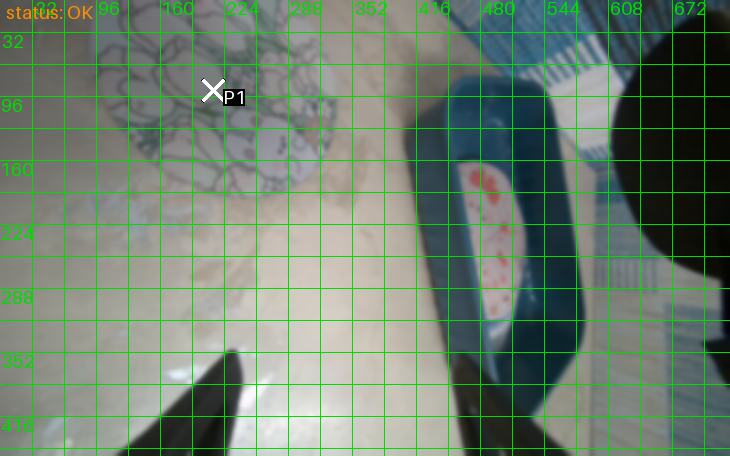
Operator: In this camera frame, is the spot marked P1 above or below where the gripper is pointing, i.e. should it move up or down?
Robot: up
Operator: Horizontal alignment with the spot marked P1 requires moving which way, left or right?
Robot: left
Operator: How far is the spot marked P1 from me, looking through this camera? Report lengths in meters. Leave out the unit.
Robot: 0.190
